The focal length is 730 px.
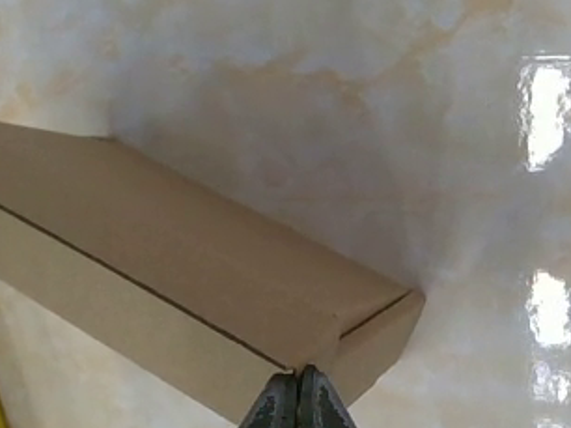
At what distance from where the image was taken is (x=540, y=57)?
7.89 inches

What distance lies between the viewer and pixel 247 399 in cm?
15.9

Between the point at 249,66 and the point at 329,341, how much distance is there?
11.5 cm

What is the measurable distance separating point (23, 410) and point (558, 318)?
24.4 cm

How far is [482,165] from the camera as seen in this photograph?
21.3cm

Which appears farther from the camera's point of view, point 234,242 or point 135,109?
point 135,109

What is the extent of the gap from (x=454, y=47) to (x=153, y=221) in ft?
0.319

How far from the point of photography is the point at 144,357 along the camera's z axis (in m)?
0.174

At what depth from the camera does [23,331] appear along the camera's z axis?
32.2 cm

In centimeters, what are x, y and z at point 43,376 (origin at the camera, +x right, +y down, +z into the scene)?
(-10.7, 7.2, 32.2)

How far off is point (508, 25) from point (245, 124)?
90mm

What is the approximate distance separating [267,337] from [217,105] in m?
0.116

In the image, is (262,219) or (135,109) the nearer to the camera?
(262,219)

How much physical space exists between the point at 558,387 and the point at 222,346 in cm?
11.5

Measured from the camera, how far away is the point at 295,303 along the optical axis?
169mm

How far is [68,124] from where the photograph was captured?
28.4cm

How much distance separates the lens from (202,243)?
0.188m

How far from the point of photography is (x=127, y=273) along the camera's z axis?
0.551ft

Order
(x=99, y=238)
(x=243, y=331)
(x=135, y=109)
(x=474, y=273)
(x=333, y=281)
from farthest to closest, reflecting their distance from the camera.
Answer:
(x=135, y=109)
(x=474, y=273)
(x=333, y=281)
(x=99, y=238)
(x=243, y=331)

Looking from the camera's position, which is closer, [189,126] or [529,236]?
[529,236]

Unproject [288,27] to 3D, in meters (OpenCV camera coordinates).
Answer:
(0.001, -0.057, 0.234)

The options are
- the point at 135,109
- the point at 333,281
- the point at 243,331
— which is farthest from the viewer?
the point at 135,109

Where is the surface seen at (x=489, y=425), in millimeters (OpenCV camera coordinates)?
(66, 68, 228)
